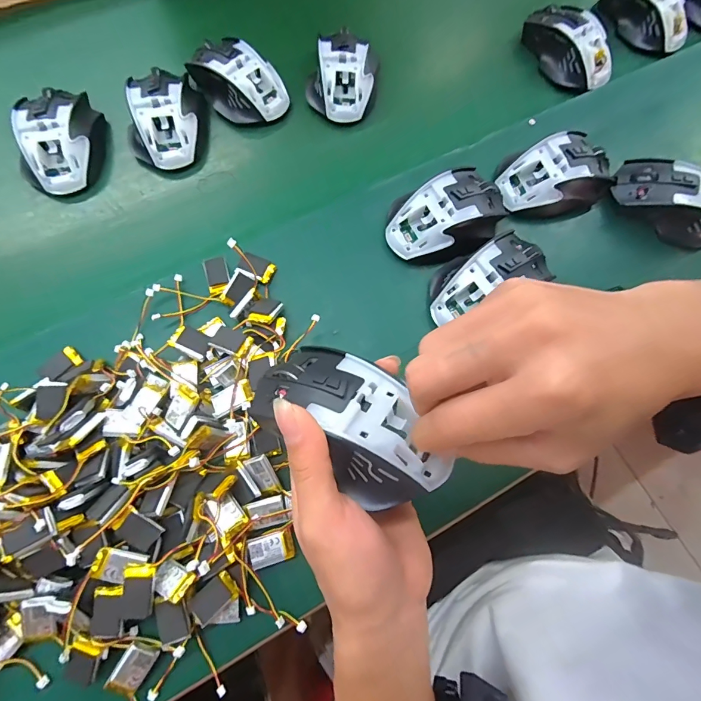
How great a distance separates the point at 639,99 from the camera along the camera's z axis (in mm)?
435

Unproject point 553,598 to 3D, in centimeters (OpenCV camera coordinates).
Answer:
(17.0, 20.7, 32.6)

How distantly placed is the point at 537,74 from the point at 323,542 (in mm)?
559

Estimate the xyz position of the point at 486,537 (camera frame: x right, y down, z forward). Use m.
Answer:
(0.167, 0.230, 0.478)

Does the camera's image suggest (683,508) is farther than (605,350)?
Yes

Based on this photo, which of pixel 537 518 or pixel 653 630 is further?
pixel 537 518

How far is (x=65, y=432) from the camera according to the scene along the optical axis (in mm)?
278

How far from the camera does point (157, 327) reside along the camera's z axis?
1.112 ft

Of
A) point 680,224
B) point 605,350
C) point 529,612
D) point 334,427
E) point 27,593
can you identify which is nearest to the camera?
point 605,350

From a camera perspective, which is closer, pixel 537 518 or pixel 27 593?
pixel 27 593

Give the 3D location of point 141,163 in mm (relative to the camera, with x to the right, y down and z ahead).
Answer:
(-214, -191, 399)

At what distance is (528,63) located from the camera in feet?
1.545

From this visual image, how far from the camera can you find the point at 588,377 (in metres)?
0.137

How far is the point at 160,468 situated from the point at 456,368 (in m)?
0.228

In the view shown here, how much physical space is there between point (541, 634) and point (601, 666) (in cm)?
4.4

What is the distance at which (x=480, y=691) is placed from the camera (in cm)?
24.2

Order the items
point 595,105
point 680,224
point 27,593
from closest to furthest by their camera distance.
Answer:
point 27,593, point 680,224, point 595,105

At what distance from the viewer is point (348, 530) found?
0.176 m

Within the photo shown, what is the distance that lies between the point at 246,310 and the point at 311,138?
22.3cm

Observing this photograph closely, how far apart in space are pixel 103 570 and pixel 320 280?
28.2 cm

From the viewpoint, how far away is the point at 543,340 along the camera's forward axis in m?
0.139

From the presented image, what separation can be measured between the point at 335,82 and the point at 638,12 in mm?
388

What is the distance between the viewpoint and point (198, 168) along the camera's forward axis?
40.3cm
